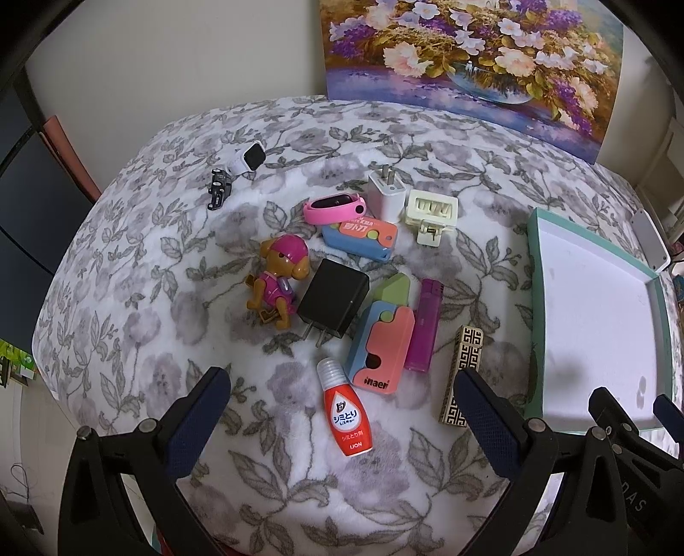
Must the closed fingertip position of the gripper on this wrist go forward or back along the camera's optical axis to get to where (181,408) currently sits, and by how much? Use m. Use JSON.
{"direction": "back", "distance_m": 0.061}

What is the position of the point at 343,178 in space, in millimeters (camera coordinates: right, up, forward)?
(3, 141, 299)

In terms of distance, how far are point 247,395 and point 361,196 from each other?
236 millimetres

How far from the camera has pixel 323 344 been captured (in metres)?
0.212

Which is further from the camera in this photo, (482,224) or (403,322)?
(482,224)

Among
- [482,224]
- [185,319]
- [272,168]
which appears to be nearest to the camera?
[185,319]

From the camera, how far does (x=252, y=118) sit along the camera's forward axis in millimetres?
413

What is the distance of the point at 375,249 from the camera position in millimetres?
229

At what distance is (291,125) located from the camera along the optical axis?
37.7 cm

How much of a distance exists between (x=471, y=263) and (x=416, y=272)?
59 millimetres

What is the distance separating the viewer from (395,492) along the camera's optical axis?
154 millimetres

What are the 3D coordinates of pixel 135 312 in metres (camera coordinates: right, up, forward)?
(-0.245, -0.021, 0.242)

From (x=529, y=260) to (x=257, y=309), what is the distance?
277 millimetres

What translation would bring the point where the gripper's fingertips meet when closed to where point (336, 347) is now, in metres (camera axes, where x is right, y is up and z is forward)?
(-0.004, -0.008, 0.080)

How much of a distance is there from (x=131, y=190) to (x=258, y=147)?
1.008 ft

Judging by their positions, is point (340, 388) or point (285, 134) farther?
point (285, 134)

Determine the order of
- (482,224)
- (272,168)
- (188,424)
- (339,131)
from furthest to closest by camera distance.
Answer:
(339,131), (272,168), (482,224), (188,424)

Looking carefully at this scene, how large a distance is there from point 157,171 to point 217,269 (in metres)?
0.335

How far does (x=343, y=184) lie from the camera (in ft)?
0.965

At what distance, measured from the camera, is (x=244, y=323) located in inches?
8.88

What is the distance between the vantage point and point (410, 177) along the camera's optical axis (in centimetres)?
29.1

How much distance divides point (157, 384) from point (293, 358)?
14.7 cm

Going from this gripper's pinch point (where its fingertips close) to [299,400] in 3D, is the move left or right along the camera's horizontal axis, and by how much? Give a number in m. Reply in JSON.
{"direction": "left", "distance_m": 0.032}

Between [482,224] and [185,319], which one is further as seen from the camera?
[482,224]

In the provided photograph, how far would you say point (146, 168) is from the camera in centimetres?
39.6

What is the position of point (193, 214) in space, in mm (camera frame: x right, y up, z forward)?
(-195, 104, 296)

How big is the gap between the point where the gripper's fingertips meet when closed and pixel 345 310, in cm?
6.9
